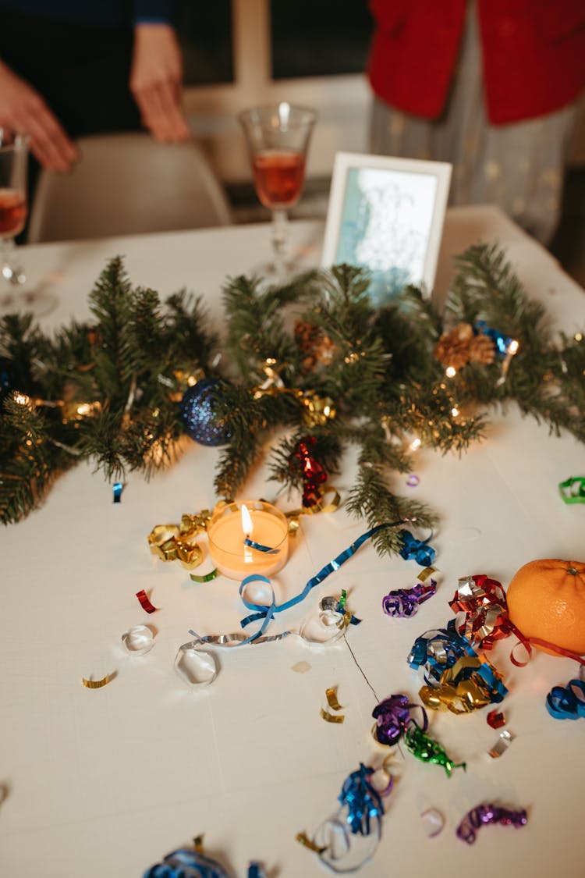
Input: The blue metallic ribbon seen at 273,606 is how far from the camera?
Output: roughly 82.7 cm
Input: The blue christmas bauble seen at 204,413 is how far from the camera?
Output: roughly 94.2 cm
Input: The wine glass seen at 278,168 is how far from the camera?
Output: roughly 118.8 cm
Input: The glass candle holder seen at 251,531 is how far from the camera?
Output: roughly 88.2 cm
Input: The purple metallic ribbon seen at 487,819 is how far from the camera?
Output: roughly 70.8 cm
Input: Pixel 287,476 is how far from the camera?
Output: roughly 93.1 cm
